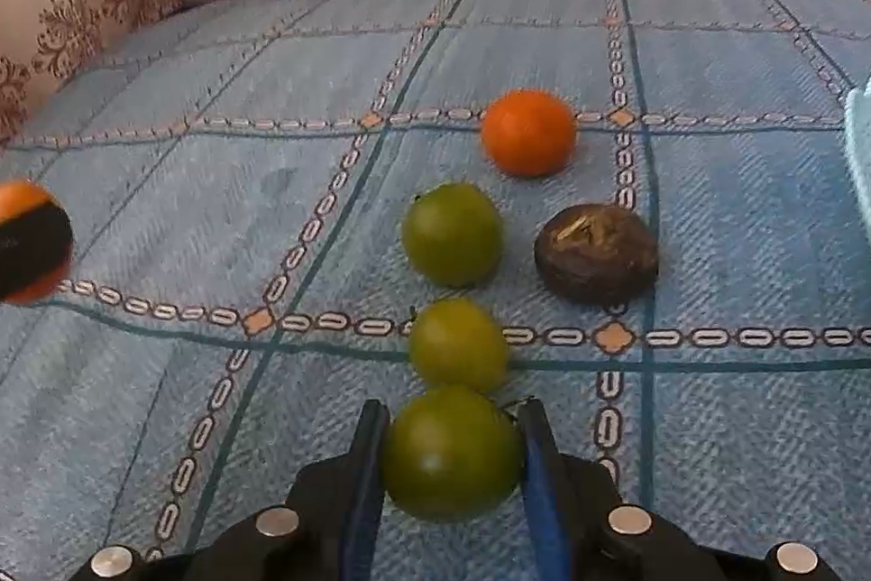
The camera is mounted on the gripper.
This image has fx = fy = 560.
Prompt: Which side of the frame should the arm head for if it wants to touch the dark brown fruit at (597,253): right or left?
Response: right

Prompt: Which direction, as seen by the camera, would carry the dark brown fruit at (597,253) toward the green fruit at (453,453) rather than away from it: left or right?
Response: left

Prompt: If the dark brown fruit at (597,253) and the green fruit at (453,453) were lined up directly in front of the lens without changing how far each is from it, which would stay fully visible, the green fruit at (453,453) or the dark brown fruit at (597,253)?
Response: the green fruit

